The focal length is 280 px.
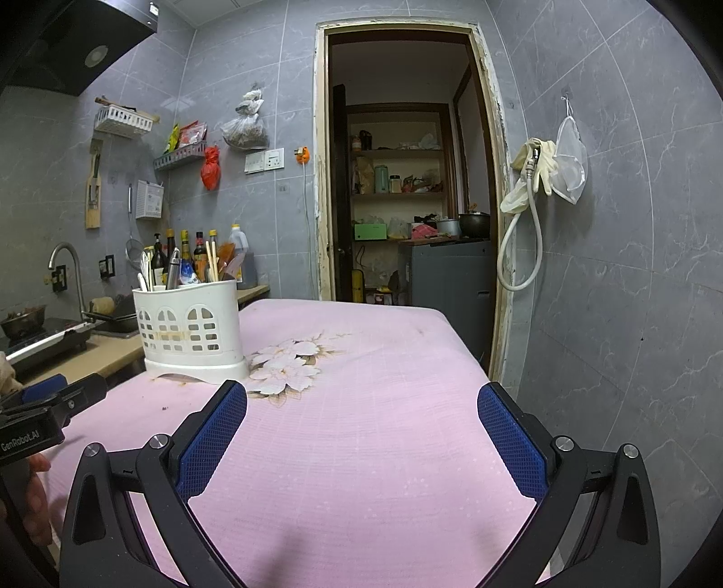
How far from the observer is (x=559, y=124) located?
0.581m

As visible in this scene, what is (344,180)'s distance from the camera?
188.6 cm

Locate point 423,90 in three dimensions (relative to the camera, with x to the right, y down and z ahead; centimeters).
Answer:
(54.5, -177.0, 178.7)

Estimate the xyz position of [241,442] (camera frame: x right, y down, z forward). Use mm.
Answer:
(-106, 126, 211)

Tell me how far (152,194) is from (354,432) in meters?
1.198

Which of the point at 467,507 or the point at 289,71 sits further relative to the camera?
the point at 289,71

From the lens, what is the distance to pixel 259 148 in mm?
937

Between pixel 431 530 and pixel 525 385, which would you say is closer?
pixel 431 530

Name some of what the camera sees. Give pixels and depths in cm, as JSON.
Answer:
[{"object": "caddy", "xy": [190, 328], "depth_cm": 30.5}, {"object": "doorway", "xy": [407, 181], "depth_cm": 215.5}]

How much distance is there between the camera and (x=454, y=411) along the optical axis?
243mm

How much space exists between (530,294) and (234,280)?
1.044 meters

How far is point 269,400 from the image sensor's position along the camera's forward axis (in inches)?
11.15

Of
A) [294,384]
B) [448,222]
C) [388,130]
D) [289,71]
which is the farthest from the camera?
[388,130]

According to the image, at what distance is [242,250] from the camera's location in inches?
38.32

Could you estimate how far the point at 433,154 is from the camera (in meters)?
2.054

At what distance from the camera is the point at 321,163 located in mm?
966

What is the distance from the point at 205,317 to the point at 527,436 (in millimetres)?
340

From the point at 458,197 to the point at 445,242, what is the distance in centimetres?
90.8
